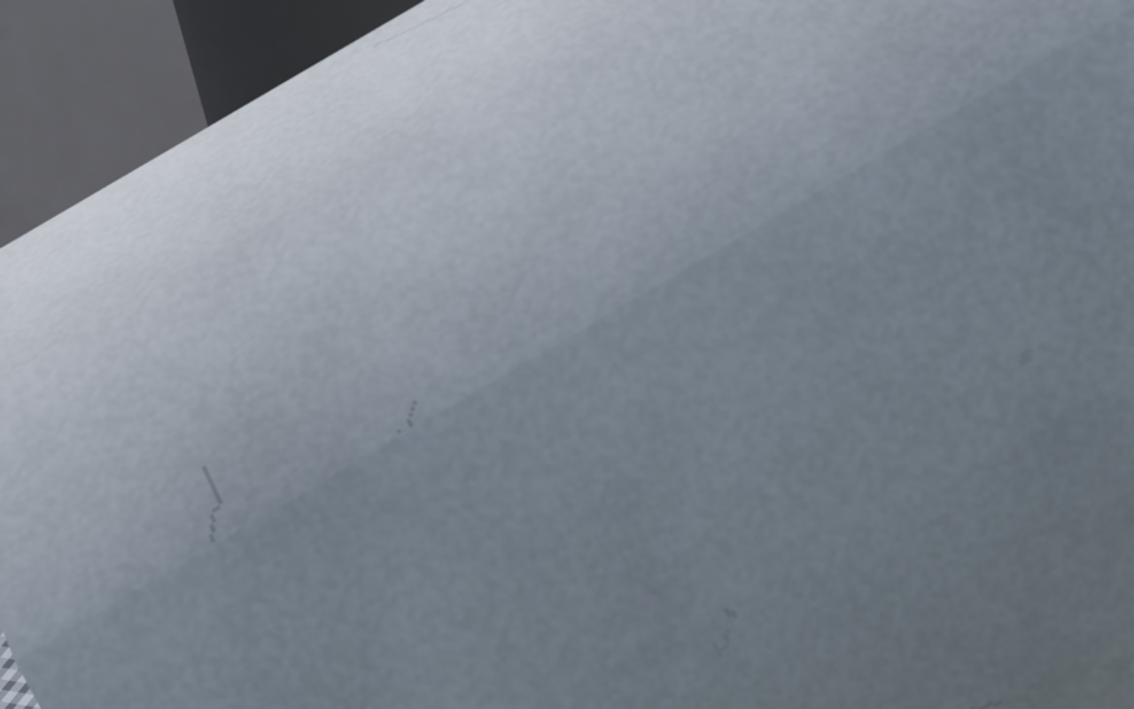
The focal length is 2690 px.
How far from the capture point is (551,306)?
20.3 centimetres

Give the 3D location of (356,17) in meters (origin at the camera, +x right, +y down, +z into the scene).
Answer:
(-0.020, -0.031, 0.250)

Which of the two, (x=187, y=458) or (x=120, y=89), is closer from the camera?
(x=187, y=458)

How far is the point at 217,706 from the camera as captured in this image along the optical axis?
19.9cm

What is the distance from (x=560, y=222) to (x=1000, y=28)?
0.036 meters

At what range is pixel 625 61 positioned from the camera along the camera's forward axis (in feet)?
0.695

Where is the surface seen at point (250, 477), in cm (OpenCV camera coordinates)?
(-2.4, 0.9, 20.3)

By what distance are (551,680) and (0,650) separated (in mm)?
904

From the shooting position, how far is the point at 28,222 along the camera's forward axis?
3.024 meters

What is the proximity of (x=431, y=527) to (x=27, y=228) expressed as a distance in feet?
9.490

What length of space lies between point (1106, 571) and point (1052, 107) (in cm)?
3.5

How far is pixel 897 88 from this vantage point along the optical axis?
203 mm

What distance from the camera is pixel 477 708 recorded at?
0.198 metres

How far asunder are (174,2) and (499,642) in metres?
0.116

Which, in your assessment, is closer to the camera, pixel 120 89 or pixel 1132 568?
pixel 1132 568

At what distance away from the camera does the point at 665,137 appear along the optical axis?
0.207 m

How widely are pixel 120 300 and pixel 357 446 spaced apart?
0.088 ft

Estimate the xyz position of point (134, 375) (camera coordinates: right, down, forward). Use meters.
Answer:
(-0.034, 0.002, 0.210)

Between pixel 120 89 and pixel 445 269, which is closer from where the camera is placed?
pixel 445 269

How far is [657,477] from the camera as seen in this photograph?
199 millimetres

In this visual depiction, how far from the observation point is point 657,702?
0.199m
